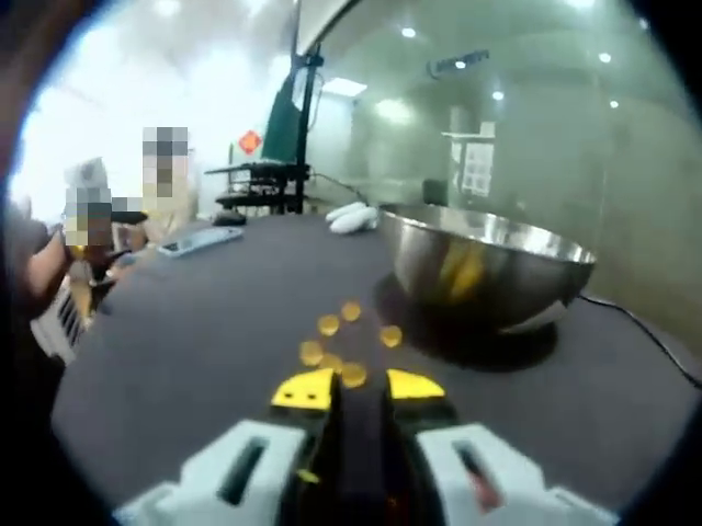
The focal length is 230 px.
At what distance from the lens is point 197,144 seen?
268.2 centimetres

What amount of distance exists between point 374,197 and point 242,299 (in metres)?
0.805

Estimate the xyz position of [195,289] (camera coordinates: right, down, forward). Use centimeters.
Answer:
(-17.4, 2.6, 19.8)

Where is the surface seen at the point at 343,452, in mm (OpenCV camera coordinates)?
(-8, 84, 79)

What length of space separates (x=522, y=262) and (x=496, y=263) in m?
0.014

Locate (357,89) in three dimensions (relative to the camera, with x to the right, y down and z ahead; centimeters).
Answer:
(-1.7, -85.0, 87.4)

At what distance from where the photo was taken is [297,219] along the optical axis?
60.0 centimetres

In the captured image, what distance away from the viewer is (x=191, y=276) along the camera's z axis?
0.729 feet

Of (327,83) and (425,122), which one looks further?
(327,83)

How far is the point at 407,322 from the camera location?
186 mm

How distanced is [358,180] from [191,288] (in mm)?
920

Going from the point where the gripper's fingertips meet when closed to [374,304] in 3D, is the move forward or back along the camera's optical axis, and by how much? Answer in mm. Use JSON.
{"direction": "forward", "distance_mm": 85}

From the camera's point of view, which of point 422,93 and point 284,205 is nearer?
point 422,93

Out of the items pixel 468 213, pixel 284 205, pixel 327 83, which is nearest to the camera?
pixel 468 213

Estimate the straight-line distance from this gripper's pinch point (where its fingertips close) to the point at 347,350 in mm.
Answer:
30

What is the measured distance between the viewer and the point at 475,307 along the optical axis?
119 mm

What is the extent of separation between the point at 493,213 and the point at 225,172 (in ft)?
2.752

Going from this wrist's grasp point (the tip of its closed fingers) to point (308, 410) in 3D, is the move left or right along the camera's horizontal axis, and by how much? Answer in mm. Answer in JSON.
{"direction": "left", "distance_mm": 29}

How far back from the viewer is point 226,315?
16.8 cm

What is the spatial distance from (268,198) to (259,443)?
1.725 meters

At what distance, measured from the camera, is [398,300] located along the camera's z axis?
0.728 ft

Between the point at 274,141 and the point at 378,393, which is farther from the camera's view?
the point at 274,141

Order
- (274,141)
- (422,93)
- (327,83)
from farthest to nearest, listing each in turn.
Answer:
1. (327,83)
2. (274,141)
3. (422,93)

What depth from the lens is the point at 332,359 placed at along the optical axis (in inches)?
5.47

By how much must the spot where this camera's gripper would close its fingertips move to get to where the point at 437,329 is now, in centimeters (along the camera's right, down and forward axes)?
(5.2, -0.3, 5.1)

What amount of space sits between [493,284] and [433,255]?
0.036m

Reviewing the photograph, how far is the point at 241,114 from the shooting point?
110.34 inches
